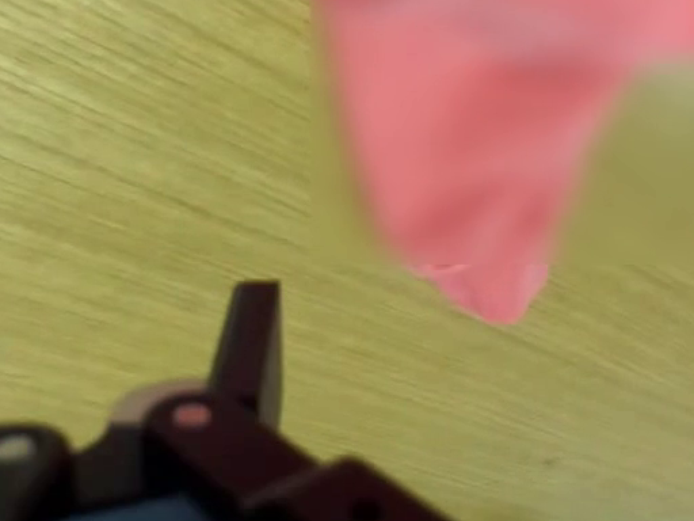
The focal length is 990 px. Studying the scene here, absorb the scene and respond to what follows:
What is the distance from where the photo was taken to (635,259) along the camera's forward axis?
0.67 meters

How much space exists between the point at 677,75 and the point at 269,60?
22.5 centimetres

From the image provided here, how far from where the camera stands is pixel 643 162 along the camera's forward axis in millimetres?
585

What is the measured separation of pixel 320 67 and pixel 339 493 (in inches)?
15.47

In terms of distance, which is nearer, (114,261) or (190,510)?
(190,510)

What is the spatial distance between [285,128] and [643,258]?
0.29 metres

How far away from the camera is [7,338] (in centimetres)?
60.8

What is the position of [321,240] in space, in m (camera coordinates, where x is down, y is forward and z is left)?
(-0.012, 0.584, 0.014)

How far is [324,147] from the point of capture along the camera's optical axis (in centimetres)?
51.7

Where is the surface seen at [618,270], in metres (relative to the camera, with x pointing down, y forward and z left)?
(0.006, 0.677, -0.185)

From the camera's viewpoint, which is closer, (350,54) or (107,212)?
(350,54)

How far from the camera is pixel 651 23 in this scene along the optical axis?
446 mm

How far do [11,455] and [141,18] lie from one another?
354 millimetres

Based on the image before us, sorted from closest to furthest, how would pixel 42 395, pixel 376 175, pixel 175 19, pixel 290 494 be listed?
pixel 290 494 → pixel 175 19 → pixel 376 175 → pixel 42 395

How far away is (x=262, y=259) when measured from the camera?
58.8cm

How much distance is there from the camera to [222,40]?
44.9 cm

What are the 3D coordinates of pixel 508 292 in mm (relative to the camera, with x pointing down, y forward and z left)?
(20, 625, -102)

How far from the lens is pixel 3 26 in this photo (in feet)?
1.39

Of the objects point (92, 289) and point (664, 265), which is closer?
point (92, 289)

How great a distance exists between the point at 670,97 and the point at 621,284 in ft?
0.60

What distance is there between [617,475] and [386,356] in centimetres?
38.6

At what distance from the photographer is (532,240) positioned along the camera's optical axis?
23.51 inches

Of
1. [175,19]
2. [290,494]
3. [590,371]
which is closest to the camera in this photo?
[290,494]
